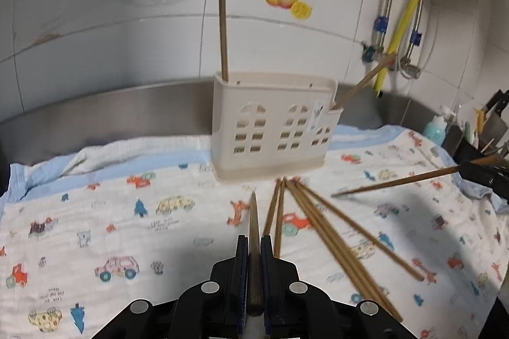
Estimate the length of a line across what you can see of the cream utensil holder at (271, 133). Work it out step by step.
Actual size ≈ 15.2 cm
Edge pixels: (276, 73), (276, 175)
Size in the image = 175 − 73 = 102 px
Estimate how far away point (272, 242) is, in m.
0.257
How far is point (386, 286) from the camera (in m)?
0.219
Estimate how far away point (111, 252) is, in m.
0.210
